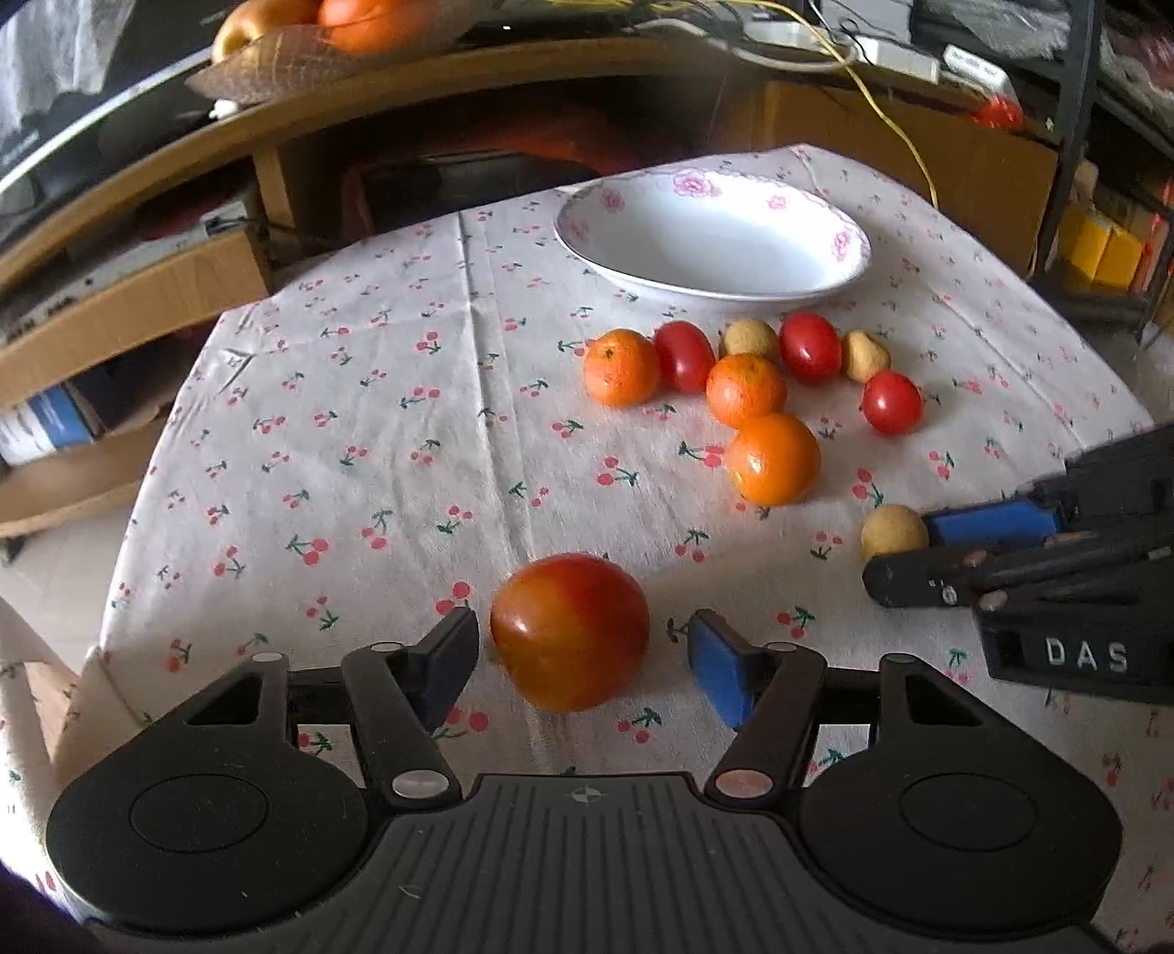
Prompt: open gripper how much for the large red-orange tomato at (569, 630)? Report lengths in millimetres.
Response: roughly 41 mm

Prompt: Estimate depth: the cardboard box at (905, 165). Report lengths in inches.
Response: Roughly 15.3 in.

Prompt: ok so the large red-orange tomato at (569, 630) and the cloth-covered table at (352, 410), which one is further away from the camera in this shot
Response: The cloth-covered table is farther.

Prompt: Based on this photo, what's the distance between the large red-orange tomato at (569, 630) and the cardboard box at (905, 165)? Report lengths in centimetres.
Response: They're about 53.6 cm apart.

